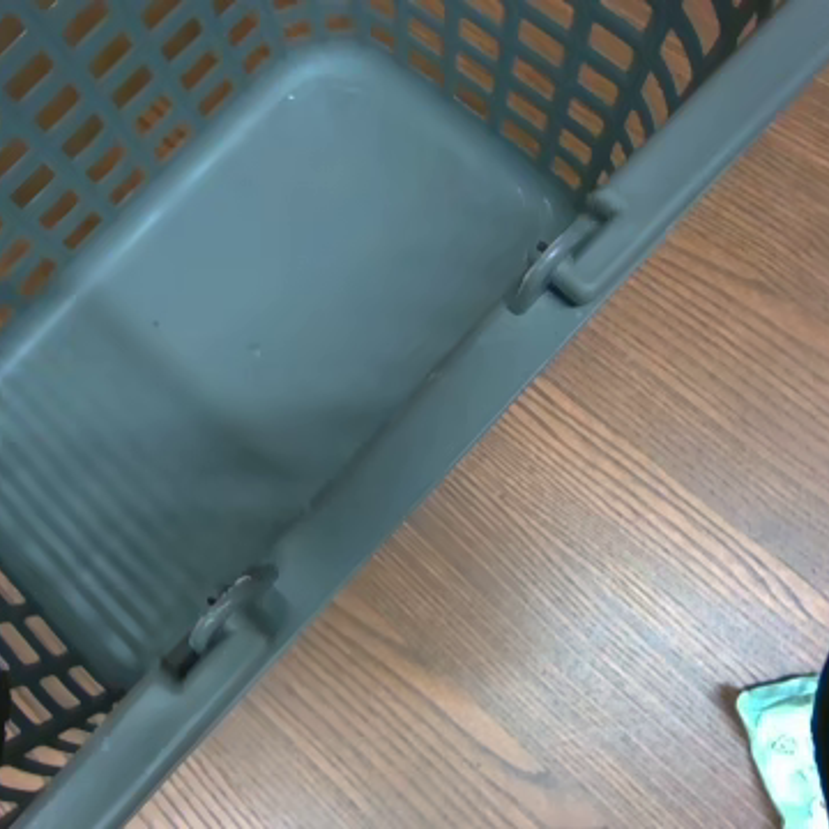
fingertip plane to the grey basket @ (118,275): 0.370 m
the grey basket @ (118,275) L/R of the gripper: left
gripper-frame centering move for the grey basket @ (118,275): left by 0.155 m, down by 0.048 m
